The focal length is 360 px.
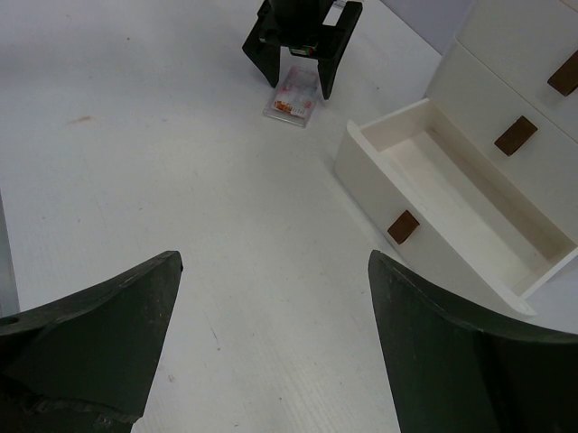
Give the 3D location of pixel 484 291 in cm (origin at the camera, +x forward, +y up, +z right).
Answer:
(32.5, -6.5, 18.1)

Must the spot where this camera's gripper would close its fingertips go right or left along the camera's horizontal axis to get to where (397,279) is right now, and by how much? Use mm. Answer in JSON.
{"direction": "right", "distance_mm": 41}

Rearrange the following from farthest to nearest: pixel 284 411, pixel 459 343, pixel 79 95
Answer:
pixel 79 95 > pixel 284 411 > pixel 459 343

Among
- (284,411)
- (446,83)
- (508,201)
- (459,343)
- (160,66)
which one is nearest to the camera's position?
(459,343)

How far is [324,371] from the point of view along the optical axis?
333mm

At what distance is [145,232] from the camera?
389 mm

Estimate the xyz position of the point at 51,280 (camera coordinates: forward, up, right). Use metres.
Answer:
(0.351, -0.058, -0.238)

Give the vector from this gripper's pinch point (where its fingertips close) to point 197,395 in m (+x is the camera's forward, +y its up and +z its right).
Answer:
(0.161, -0.137, -0.075)

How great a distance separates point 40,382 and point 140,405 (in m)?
0.053

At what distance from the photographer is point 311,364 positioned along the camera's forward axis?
0.334 metres

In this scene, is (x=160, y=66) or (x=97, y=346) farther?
(x=160, y=66)

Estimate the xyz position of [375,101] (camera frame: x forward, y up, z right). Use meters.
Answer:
(0.545, 0.186, 0.133)

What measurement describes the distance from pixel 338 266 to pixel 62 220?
1.011 ft

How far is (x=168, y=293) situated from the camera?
136 millimetres

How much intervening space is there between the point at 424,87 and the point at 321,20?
233 millimetres

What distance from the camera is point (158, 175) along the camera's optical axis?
16.98 inches

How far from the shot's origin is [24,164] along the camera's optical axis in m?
0.420

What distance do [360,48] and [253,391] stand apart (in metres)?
0.570

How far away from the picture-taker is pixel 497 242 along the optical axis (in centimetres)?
42.3

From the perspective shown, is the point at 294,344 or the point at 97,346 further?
the point at 294,344

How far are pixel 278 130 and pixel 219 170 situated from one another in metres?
0.106

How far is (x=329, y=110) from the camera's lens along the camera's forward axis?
0.523m

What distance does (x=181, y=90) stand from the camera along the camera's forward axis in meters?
0.515

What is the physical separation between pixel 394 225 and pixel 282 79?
1.009ft

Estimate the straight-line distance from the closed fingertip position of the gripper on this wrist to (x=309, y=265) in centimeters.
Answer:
24.3

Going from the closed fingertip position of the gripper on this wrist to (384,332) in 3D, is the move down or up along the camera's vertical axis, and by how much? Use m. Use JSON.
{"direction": "down", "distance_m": 0.024}

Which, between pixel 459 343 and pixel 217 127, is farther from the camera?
pixel 217 127
